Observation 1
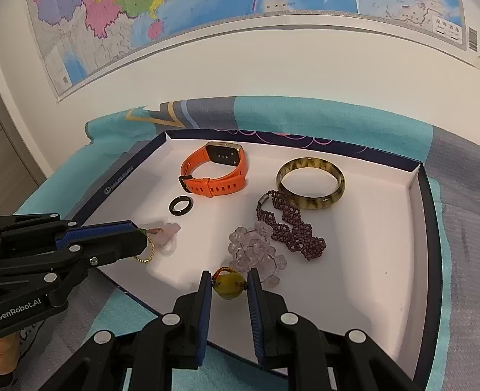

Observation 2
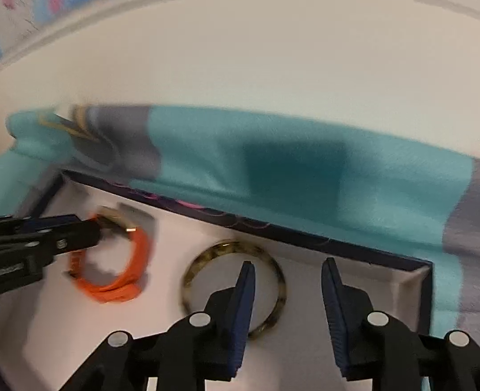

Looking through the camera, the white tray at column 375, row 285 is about 13 cm away.
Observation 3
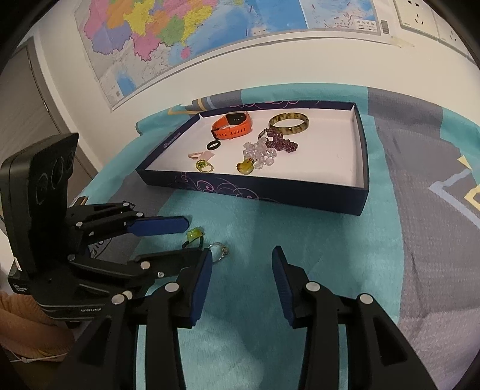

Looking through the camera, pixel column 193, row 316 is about 6 cm away.
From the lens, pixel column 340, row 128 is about 21 cm away.
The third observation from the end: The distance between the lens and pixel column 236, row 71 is 27 cm.
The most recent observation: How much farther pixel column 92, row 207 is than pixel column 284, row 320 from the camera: 4 cm.
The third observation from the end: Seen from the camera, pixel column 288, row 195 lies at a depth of 18 cm.
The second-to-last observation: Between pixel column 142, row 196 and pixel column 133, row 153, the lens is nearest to pixel column 142, row 196.
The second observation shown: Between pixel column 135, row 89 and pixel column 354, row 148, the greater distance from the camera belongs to pixel column 135, row 89.
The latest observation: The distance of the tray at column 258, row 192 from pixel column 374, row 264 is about 12 cm.
